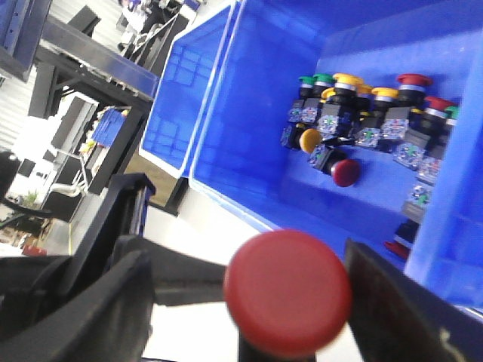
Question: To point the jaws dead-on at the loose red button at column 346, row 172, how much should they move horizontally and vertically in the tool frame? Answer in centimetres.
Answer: Aligning the claw with the loose red button at column 346, row 172 in the end effector's frame takes 13.3 centimetres to the right and 9.7 centimetres down.

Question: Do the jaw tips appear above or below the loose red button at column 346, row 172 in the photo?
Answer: In the photo, the jaw tips are below the loose red button at column 346, row 172.

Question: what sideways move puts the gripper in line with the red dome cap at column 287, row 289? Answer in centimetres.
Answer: Maybe 1.1 centimetres to the right.

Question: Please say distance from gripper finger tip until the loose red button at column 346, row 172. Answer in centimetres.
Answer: The fingertips are 39.0 centimetres from the loose red button at column 346, row 172.

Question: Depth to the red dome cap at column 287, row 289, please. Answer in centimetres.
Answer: Somewhere near 10.8 centimetres.

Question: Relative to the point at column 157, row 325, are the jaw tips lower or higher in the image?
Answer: The jaw tips are higher in the image.

